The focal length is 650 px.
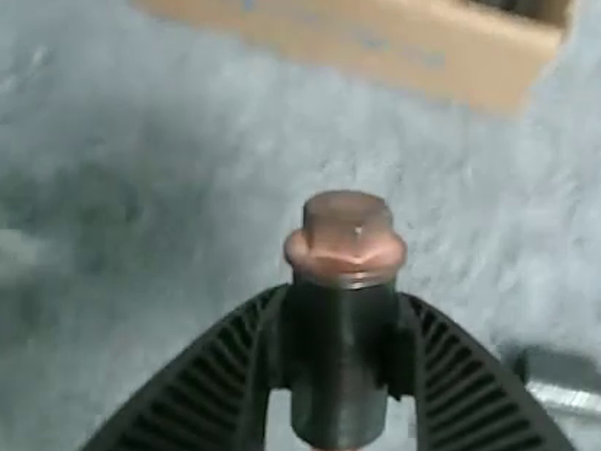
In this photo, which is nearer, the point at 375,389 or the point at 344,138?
the point at 375,389

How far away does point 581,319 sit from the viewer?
0.22 m

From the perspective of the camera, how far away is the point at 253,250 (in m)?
0.23

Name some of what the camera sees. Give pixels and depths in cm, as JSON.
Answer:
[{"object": "copper bolt", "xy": [346, 242], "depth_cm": 10.8}, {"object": "box", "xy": [334, 16], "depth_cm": 21.7}, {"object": "loose sleeve", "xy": [572, 382], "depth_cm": 20.6}]

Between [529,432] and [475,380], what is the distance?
1.3 centimetres

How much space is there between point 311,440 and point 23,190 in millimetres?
156

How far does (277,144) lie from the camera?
9.50 inches

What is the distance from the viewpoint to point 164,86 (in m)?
0.25

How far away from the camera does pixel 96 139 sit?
0.792 ft

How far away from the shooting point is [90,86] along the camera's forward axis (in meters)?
0.25

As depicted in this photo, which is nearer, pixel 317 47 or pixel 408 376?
pixel 408 376

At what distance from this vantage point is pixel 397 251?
0.11 metres

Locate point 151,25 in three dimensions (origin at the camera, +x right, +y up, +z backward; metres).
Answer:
(-0.057, 0.077, -0.256)

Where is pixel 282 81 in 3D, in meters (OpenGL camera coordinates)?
(-0.007, 0.055, -0.249)

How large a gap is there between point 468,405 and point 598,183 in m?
0.17

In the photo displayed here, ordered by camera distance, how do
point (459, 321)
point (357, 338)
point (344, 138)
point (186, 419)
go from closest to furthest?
point (186, 419)
point (357, 338)
point (459, 321)
point (344, 138)

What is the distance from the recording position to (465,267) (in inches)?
8.95

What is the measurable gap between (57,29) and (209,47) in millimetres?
56
